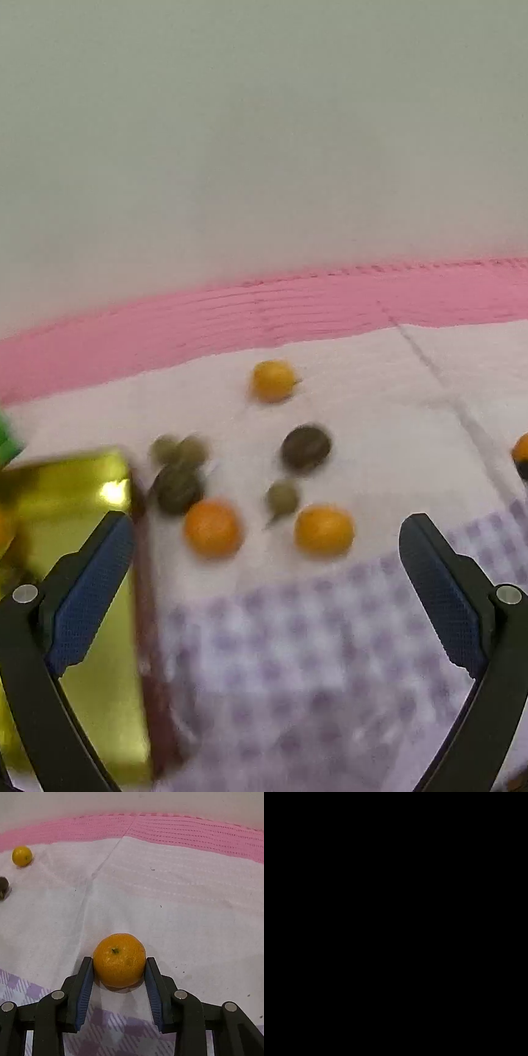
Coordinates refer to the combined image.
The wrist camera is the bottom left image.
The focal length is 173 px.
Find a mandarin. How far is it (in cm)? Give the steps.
Position in the image: (119, 960)
Edges: (115, 933), (124, 988)
Span in the image = sqrt((124 - 115)^2 + (988 - 933)^2) = 56 px
Actual span: about 3.7 cm
Depth = focal length * actual span / span in the image = 173 * 3.7 / 56 = 11.4 cm
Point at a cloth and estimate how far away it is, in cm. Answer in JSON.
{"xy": [204, 910], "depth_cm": 16.0}
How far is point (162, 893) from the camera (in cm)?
18.0
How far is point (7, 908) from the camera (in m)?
0.194
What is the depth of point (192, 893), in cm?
17.6
